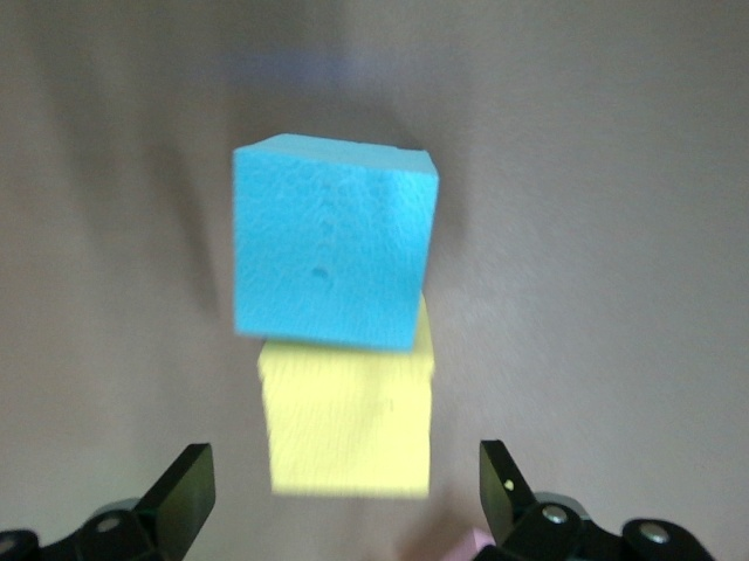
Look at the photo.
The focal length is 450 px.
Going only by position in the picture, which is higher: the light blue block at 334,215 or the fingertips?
the light blue block at 334,215
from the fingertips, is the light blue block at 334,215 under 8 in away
yes
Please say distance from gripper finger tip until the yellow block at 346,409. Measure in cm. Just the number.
1.8
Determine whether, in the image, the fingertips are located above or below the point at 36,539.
above
